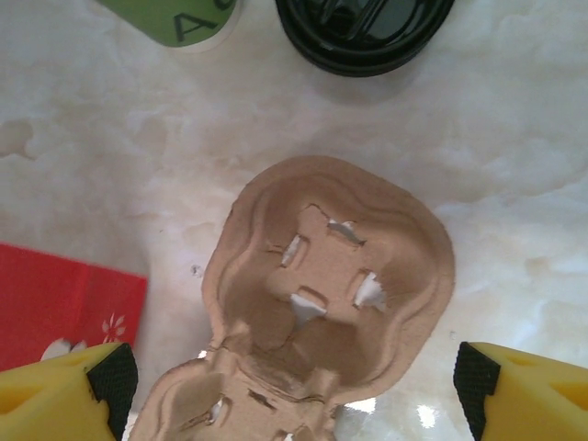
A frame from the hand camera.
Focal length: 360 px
the cup carrier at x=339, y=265 left-right relation to gripper: Right
forward distance from the jaw tips along the approach axis to the cup carrier: 10.0 centimeters
